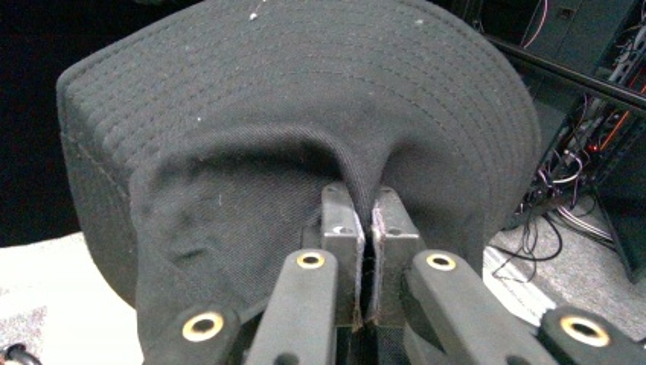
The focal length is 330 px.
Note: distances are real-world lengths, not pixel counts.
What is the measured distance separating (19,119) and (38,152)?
0.11 m

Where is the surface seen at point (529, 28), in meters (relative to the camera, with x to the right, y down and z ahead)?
(0.686, -0.512, 1.089)

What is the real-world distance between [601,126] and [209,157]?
182.6 cm

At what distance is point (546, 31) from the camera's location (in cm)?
105.8

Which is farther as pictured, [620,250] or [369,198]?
[620,250]

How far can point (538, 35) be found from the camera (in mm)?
1079

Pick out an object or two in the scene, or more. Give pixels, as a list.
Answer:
- black cap (290, 130)

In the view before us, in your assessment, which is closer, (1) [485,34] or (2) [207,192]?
(2) [207,192]

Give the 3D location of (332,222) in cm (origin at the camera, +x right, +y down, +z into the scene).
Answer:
(0.3, 1.0, 8.5)

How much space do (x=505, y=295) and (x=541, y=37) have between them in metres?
0.91

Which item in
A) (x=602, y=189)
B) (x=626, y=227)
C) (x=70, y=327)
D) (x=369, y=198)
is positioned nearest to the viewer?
(x=369, y=198)

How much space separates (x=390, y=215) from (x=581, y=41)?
1.26 m

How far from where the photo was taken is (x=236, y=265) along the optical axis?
0.323 feet

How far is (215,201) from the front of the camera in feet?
0.36

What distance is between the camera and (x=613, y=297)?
1.23 m

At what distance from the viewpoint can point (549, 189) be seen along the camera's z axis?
56.27 inches

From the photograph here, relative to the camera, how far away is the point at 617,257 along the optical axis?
1.38m

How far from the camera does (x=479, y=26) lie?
1189 millimetres
